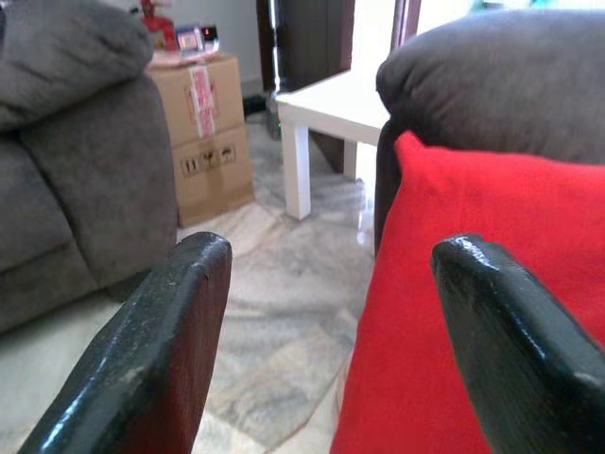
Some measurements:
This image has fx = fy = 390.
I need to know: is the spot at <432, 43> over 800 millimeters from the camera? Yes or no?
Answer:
no
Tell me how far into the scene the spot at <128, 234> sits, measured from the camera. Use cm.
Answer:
The spot at <128, 234> sits about 73.6 centimeters away.
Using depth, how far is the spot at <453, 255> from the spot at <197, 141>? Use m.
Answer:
Estimated: 0.915 meters.
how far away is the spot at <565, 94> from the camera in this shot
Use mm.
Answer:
I'd estimate 315 millimeters.
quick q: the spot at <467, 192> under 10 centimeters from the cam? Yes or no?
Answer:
no
